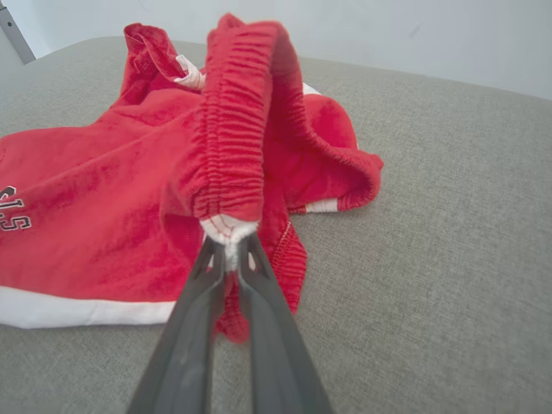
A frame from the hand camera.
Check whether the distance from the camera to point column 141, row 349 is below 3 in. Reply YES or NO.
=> NO
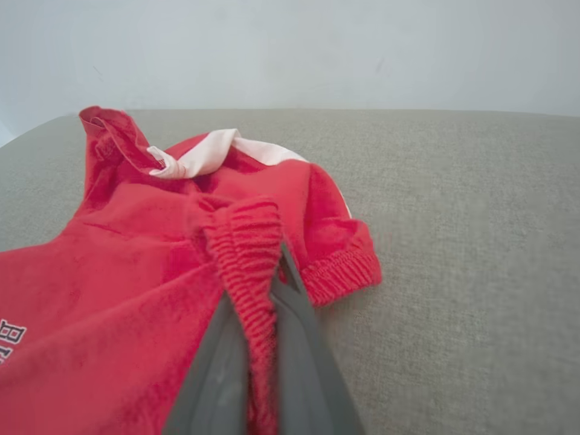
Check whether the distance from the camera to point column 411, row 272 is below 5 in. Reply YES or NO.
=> NO
